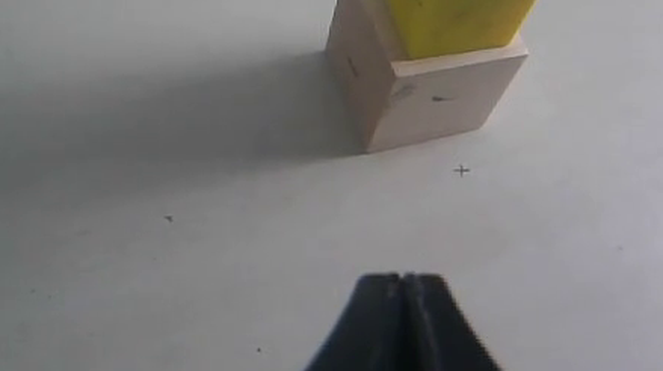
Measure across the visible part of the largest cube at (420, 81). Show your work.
Real size ≈ 10.7 cm
Edges: (330, 35), (488, 116)
Size in the image = √((488 - 330)² + (116 - 35)²) = 178 px
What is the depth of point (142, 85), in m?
0.426
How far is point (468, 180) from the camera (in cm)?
44.2
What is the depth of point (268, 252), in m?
0.389
